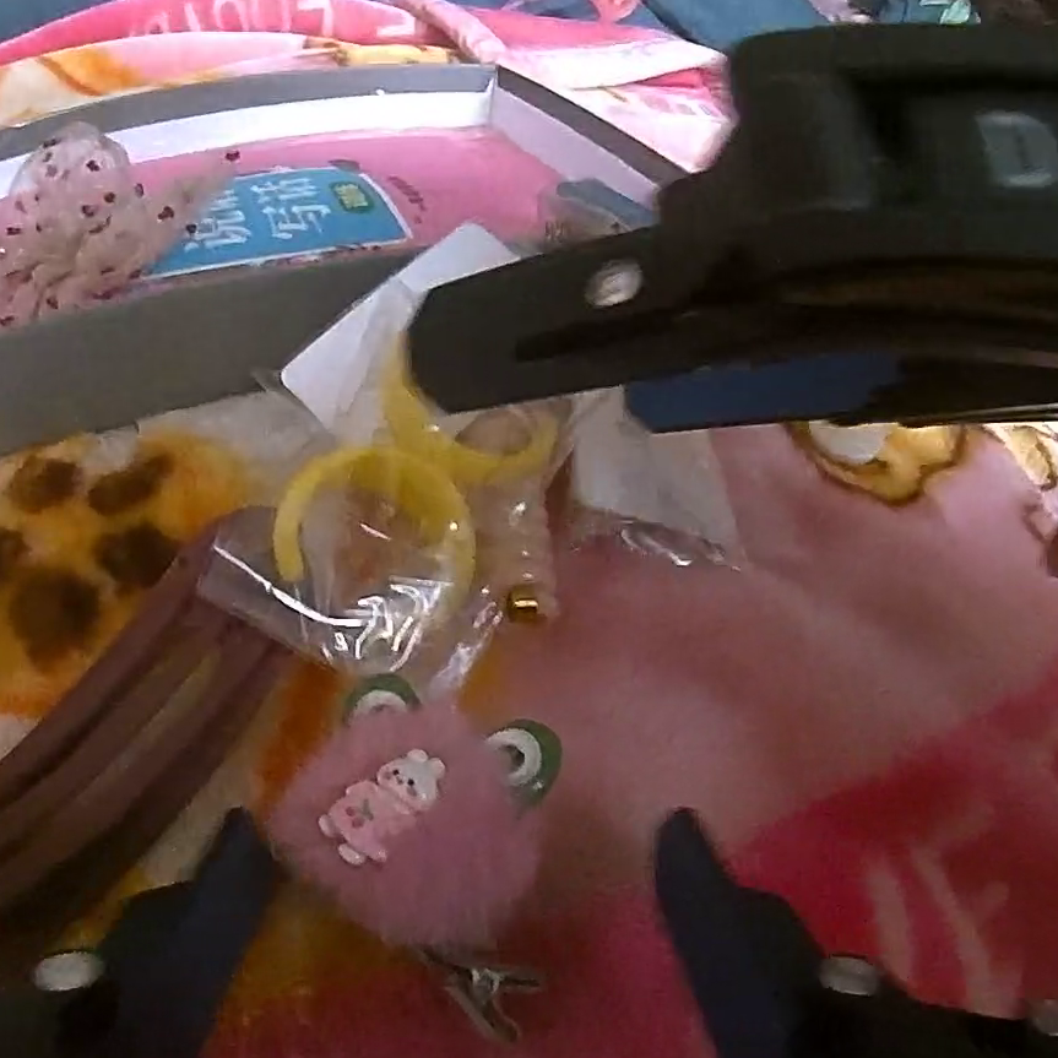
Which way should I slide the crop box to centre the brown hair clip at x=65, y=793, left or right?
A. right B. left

B.

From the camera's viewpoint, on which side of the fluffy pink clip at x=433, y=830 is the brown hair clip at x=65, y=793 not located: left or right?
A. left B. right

B.

